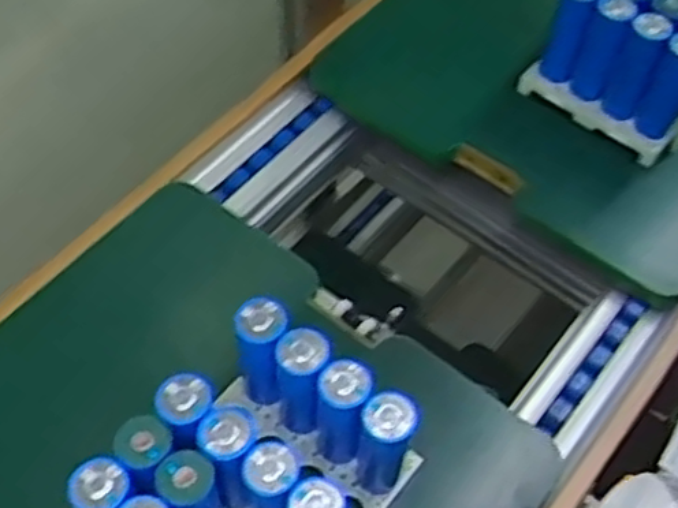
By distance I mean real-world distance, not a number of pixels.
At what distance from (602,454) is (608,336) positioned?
128 mm

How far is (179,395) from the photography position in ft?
2.192

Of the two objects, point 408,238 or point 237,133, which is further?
point 408,238

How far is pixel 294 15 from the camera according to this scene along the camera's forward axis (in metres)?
1.146

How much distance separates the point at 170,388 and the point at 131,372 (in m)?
0.321

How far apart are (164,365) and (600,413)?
0.457 m

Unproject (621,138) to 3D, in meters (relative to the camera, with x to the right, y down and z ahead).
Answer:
(0.306, -0.125, 0.967)

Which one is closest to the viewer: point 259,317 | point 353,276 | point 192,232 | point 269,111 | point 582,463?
point 259,317

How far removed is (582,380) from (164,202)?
0.455 m

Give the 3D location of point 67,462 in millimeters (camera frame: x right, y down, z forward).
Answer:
(-284, 218, 949)

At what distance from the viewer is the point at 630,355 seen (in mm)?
883

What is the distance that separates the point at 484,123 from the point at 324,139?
0.195m

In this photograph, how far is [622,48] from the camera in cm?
88.0

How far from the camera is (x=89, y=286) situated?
0.949m

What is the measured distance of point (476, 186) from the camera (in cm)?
107.6

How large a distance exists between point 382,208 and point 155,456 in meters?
0.840

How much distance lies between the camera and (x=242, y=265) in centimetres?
93.6

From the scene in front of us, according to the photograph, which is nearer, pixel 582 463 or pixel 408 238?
pixel 582 463

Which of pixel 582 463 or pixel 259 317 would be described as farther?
pixel 582 463

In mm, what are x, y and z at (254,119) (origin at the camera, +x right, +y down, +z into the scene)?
(-99, -158, 1059)

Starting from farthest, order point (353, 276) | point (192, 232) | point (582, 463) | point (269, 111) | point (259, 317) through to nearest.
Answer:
point (353, 276)
point (269, 111)
point (192, 232)
point (582, 463)
point (259, 317)

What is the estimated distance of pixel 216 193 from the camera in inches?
40.78

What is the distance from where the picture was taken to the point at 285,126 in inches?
41.25
